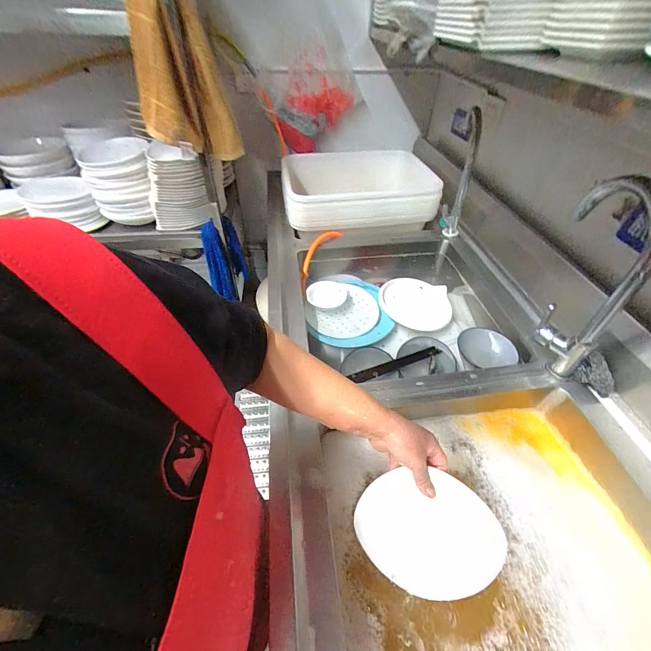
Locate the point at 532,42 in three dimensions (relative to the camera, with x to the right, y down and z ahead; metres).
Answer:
(0.348, -0.476, 0.509)

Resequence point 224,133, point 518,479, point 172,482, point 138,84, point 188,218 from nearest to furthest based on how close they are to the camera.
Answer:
point 172,482 < point 518,479 < point 138,84 < point 224,133 < point 188,218

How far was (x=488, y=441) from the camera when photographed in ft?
2.047

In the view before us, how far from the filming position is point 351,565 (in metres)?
0.483

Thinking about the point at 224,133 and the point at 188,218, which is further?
the point at 188,218

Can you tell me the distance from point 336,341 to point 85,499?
634 millimetres

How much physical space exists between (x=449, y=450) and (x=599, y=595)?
0.272m

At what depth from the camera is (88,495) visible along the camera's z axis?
0.167 metres

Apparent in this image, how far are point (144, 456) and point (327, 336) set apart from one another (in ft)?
2.004

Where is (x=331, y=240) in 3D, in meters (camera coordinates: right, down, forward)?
(0.020, -0.270, 0.966)

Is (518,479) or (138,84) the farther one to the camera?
(138,84)

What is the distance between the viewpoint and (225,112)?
33.01 inches

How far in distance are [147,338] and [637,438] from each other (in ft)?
2.519

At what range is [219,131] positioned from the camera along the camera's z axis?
90.4cm

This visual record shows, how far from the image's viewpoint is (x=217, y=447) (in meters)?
0.263

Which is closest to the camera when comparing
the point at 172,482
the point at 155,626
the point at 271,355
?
the point at 155,626

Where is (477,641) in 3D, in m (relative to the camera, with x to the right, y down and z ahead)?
(0.215, 0.448, 0.429)

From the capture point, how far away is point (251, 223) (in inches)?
61.39

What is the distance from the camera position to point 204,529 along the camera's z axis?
227mm

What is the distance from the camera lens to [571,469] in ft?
1.924

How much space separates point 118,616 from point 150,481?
6.6cm

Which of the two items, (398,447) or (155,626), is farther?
(398,447)

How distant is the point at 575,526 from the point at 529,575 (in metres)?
0.121
